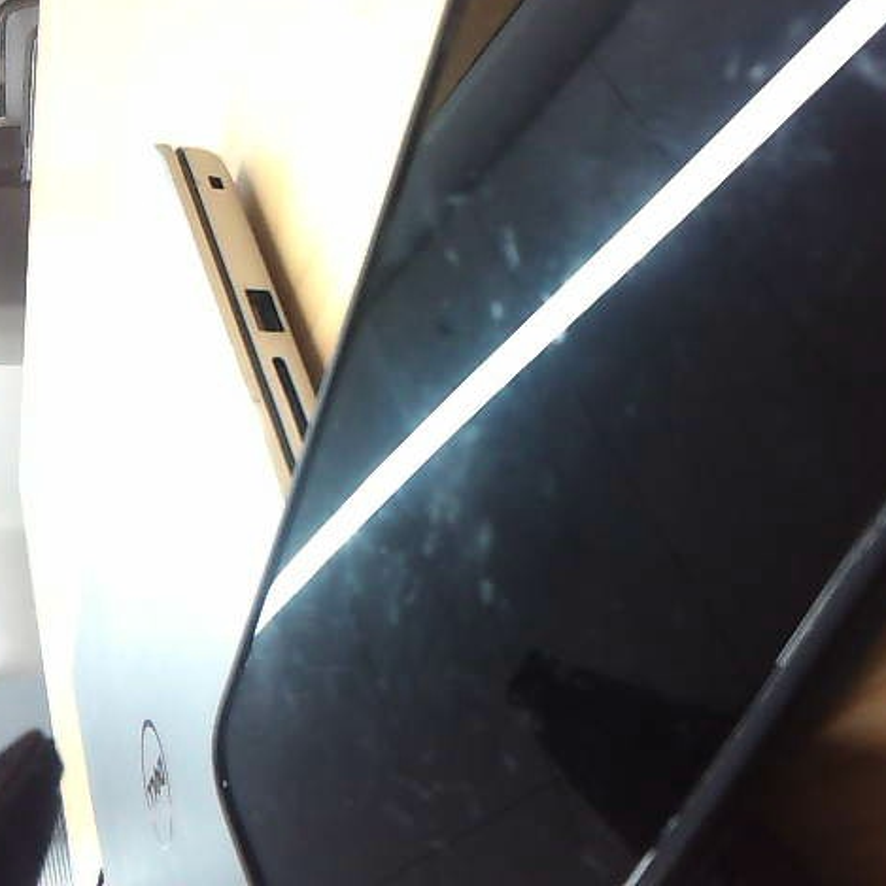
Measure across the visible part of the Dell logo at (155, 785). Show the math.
True span ≈ 3.6 cm
Endpoints: (149, 720), (162, 844)
Span in the image = sqrt((162 - 149)^2 + (844 - 720)^2) = 125 px
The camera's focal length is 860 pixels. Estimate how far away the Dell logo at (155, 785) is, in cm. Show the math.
Depth = focal length * true span / span in the image = 860 * 3.6 / 125 = 24.8 cm
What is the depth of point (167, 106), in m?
0.27
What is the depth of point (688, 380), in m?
0.08
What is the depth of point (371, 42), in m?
0.15
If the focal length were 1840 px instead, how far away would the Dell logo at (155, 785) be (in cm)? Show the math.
Depth = focal length * true span / span in the image = 1840 * 3.6 / 125 = 53.0 cm
